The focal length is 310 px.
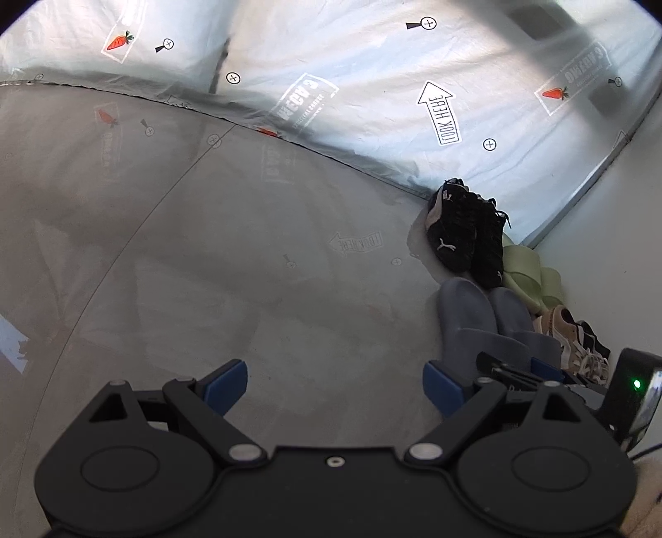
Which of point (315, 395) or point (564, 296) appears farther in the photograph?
point (564, 296)

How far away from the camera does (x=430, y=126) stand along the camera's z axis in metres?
0.52

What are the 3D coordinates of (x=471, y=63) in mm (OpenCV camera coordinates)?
(244, -409, 413)

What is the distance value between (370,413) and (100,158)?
0.46 meters

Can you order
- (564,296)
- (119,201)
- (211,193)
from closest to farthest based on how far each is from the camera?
(119,201) → (211,193) → (564,296)

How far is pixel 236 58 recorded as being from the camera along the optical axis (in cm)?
43.9

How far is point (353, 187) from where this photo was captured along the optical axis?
521 millimetres

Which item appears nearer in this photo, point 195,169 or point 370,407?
point 370,407

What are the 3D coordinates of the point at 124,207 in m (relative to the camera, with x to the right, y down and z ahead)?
(-0.239, -0.090, 0.277)

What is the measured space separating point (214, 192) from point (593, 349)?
2.161 feet

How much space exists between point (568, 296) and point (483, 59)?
0.55m

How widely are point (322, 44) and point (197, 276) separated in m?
0.46

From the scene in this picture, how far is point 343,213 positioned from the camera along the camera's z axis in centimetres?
45.0

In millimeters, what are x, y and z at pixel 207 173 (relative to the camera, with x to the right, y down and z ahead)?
(-178, -155, 374)

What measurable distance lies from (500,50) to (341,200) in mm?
429

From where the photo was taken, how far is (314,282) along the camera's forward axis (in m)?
0.34

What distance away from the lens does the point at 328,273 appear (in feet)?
1.17

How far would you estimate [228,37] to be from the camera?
15.82 inches

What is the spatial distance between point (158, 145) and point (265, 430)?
413 millimetres

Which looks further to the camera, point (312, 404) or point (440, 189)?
point (440, 189)

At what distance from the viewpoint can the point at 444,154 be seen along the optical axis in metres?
0.56

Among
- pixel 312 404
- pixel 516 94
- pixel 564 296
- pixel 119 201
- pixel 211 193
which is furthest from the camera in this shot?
pixel 564 296

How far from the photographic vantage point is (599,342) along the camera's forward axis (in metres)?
0.46
